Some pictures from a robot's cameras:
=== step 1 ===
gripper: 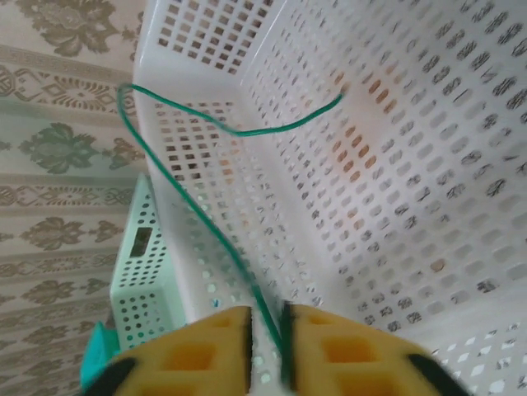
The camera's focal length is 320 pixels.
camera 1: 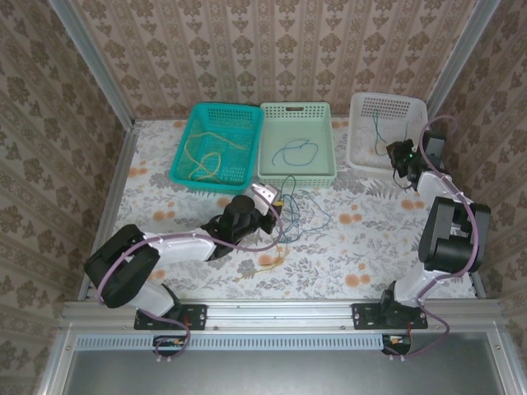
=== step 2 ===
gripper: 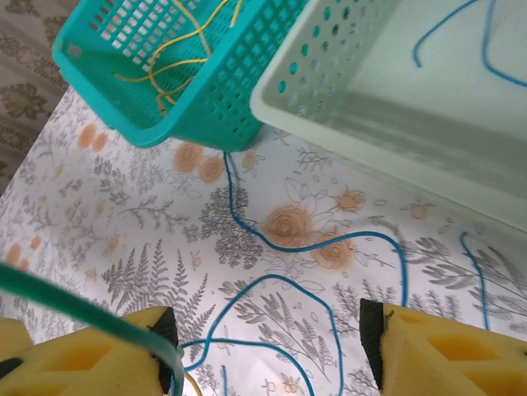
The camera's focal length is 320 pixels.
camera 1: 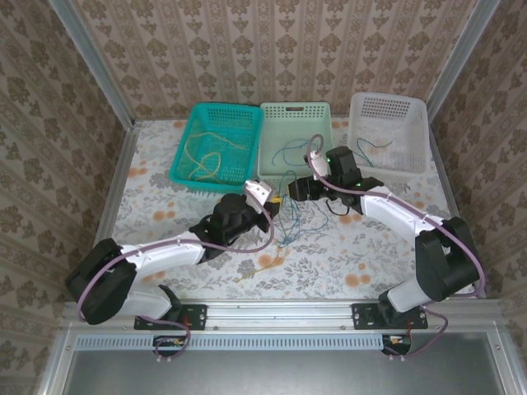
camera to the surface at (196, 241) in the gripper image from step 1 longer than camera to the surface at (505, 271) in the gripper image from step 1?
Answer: yes
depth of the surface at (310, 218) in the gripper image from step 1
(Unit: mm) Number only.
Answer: 260
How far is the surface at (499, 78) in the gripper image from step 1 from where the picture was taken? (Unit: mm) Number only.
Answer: 158
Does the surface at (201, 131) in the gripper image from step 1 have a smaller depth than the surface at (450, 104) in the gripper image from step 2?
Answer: no
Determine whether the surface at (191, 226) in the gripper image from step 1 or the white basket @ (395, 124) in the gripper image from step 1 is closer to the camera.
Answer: white basket @ (395, 124) in the gripper image from step 1
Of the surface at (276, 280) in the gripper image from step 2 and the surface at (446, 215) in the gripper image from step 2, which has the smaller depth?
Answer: surface at (446, 215) in the gripper image from step 2
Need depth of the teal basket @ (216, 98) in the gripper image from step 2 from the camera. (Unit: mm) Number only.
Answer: 228
